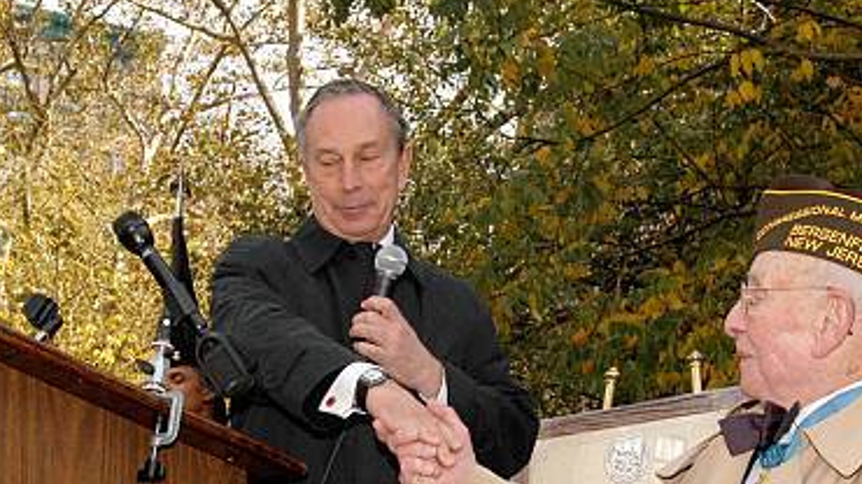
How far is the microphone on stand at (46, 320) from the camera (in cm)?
291.4
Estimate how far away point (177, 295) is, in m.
2.824
